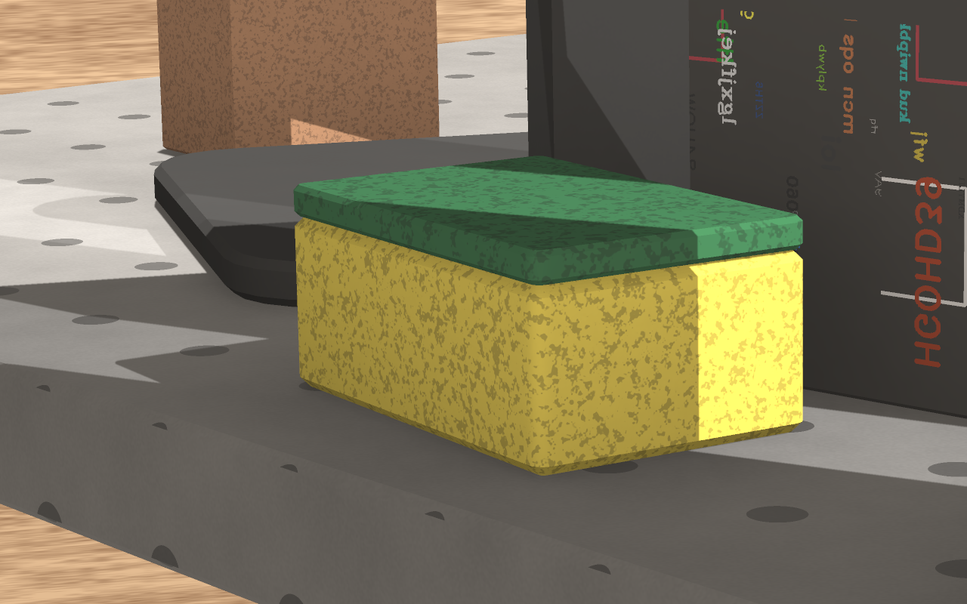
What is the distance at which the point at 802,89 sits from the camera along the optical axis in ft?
1.922

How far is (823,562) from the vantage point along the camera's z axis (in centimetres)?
48.6

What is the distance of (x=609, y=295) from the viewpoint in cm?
53.8

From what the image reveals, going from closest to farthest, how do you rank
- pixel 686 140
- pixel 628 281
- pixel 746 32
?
pixel 628 281 → pixel 746 32 → pixel 686 140

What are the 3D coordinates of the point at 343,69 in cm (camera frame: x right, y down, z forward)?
(-3.9, -6.5, 88.5)

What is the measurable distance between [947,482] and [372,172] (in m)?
0.291

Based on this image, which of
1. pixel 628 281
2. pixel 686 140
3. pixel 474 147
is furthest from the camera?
pixel 474 147

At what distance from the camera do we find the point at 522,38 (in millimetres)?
1142

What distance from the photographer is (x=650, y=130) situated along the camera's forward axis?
0.745 meters

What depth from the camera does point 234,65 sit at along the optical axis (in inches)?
34.08

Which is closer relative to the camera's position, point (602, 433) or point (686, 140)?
point (602, 433)

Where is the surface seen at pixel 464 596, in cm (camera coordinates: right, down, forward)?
(-0.3, 4.8, 52.0)

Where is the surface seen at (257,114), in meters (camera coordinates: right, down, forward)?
(-0.062, -0.051, 0.872)

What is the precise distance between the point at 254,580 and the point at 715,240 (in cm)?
10.3

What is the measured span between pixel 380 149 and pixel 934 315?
0.283 meters

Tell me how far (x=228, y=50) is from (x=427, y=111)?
6.7 cm

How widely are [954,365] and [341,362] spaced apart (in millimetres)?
113

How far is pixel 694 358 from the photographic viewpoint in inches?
21.64

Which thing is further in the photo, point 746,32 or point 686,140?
point 686,140

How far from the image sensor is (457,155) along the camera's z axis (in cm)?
81.8

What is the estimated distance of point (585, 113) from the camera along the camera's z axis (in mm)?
740
